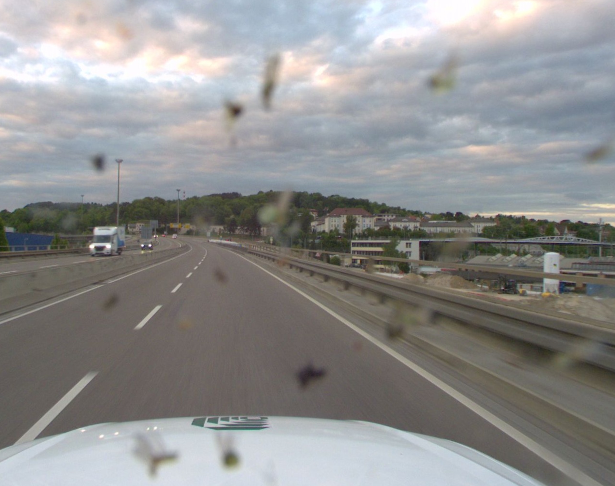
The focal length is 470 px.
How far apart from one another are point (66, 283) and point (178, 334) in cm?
988

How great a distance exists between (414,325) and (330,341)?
138 centimetres

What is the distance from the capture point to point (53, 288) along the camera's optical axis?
44.1ft

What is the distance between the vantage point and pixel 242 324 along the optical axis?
8.49 meters

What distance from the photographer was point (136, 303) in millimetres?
11229

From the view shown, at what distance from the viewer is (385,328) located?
8.21m

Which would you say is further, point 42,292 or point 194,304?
point 42,292

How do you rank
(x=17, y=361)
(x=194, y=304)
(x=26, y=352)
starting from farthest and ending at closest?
(x=194, y=304)
(x=26, y=352)
(x=17, y=361)

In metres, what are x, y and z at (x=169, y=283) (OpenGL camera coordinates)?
(-5.16, -1.51, -16.71)

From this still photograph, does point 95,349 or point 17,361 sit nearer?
point 17,361

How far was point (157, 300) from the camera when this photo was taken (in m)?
11.9

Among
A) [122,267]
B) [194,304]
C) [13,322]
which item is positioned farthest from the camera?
[122,267]

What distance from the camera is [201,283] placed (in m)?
16.8

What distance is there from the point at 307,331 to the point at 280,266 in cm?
1701

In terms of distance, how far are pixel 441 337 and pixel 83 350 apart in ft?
16.5

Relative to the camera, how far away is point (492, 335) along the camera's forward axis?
6.40 metres

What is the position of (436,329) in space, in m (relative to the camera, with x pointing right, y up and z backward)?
(1.83, -1.27, -7.39)

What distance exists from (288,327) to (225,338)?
137 cm

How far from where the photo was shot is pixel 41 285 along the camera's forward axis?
1309 centimetres

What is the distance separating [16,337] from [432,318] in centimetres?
679

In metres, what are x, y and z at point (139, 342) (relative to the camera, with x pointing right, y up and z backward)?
(-2.60, -1.52, -6.88)

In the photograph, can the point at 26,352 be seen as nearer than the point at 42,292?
Yes

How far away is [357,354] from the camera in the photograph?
652 centimetres
